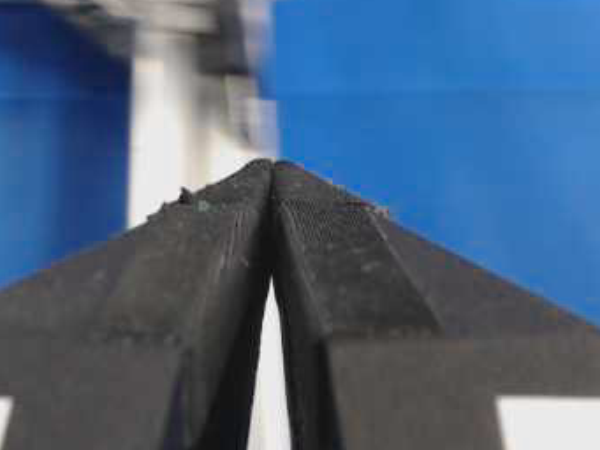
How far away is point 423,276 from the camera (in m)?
0.093

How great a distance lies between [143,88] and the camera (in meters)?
0.263

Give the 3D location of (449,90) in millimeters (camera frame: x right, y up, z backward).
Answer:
(42, 38, -313)

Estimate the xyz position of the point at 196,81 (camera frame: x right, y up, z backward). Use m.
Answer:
(-0.025, 0.035, -0.272)

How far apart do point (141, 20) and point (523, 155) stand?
0.107 meters

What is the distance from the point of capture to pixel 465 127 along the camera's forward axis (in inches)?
12.02

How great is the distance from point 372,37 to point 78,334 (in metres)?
0.254

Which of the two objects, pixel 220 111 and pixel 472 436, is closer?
pixel 472 436

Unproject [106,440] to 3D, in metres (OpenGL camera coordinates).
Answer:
(-0.011, -0.013, -0.067)

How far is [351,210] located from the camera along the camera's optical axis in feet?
0.399

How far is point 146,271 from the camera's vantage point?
9.5 cm

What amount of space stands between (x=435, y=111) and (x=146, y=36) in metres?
0.085

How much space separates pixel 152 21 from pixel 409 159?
7.7cm

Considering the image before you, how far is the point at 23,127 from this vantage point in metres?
0.289

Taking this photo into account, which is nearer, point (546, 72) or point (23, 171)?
point (23, 171)

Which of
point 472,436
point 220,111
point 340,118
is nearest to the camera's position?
point 472,436

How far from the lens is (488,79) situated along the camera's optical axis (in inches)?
12.46

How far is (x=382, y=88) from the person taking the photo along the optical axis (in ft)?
1.018

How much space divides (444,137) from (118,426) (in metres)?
0.243

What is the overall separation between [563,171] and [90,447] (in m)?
0.249

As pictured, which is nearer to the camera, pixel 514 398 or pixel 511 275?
pixel 514 398

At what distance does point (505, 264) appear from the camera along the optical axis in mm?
280

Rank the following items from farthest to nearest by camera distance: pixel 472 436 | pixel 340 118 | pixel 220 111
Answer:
pixel 340 118, pixel 220 111, pixel 472 436
